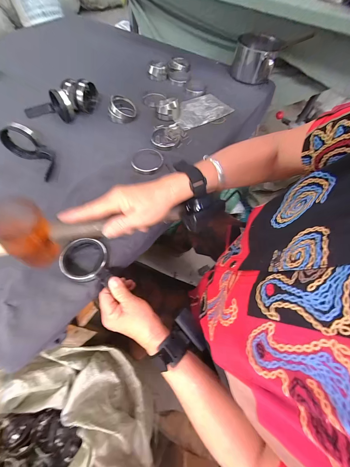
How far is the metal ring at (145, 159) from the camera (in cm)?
46.4
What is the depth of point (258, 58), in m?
0.63
